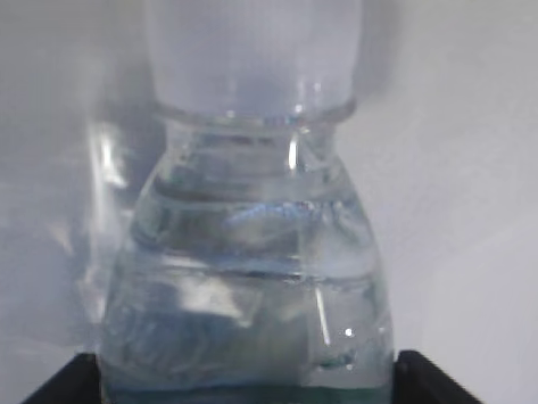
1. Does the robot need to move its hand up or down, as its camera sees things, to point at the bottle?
Up.
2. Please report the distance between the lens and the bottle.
About 5.2 in.
